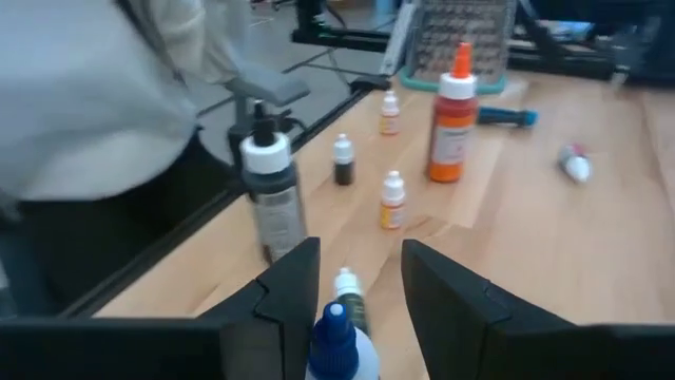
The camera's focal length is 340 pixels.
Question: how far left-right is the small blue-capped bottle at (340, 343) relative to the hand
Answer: 0.9 cm to the left

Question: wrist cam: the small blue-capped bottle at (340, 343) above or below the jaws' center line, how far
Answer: 1.2 cm down

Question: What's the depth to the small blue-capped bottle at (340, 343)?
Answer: 8.9 cm

